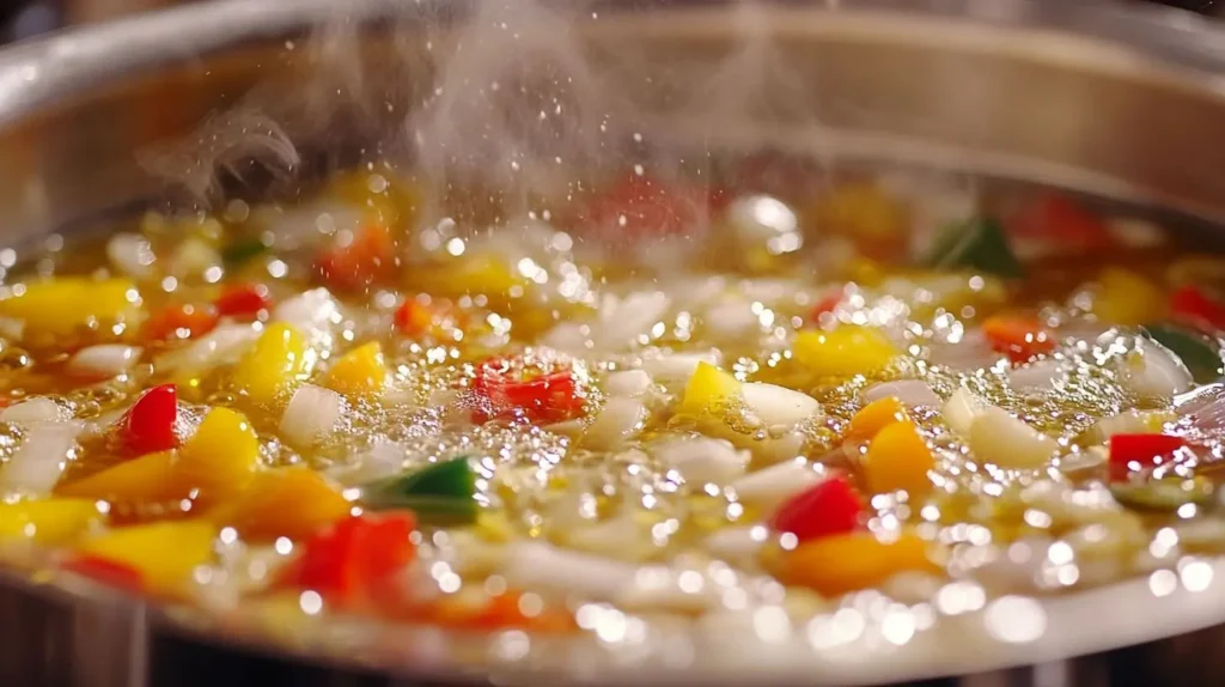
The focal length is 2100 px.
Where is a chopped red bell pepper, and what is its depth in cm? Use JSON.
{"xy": [354, 555], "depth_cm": 37.0}
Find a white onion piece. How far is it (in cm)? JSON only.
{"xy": [211, 348], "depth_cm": 47.6}
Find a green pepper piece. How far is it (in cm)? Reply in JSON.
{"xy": [428, 492], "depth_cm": 40.2}
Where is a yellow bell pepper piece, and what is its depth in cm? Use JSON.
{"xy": [851, 561], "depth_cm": 37.4}
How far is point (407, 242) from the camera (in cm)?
55.3
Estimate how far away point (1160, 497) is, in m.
0.412
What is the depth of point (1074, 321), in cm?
51.1
